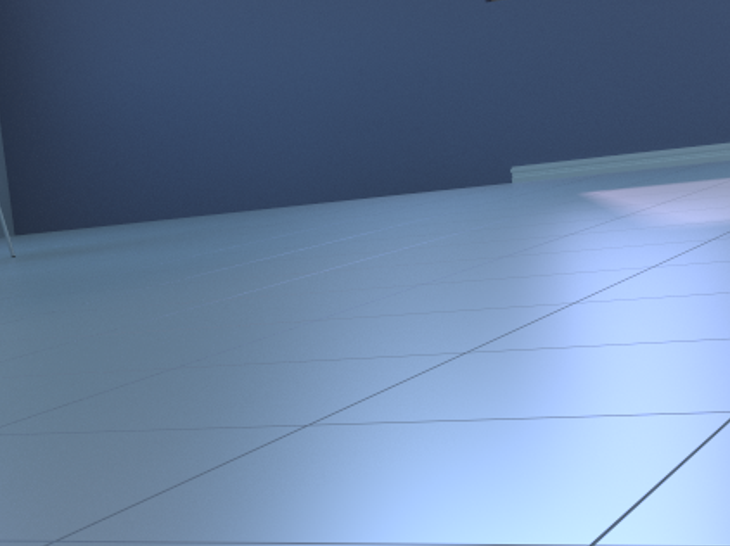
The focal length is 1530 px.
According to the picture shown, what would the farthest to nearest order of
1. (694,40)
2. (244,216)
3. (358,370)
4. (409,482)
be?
(244,216), (694,40), (358,370), (409,482)

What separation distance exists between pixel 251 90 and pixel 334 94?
398 mm

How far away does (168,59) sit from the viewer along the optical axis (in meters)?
6.63

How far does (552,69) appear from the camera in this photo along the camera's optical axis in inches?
230

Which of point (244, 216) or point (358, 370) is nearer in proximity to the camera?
point (358, 370)

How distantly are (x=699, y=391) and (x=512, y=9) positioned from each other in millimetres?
4711

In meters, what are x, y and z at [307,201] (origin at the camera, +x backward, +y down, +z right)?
(-6.41, -0.30, -0.24)

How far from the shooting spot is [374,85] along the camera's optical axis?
6.19 metres

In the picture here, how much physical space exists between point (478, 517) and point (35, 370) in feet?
3.79

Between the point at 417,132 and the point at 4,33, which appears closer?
the point at 417,132

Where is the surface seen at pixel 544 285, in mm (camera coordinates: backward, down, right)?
(-2247, 18, 262)

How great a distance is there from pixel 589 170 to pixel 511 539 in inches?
196

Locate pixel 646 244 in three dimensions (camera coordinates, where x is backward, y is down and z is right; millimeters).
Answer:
(-2689, -51, 494)

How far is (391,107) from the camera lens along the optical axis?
6.17m

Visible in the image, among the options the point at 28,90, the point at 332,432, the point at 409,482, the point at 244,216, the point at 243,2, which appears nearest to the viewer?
the point at 409,482

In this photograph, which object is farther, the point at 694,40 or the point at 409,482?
the point at 694,40

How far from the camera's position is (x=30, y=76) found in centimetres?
699

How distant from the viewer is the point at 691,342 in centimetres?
156

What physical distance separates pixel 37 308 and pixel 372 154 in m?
3.36

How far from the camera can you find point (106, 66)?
22.3 feet

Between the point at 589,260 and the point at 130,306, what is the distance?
0.83 m

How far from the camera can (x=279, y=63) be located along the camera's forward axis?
6.38 meters

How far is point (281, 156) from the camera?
6437 millimetres
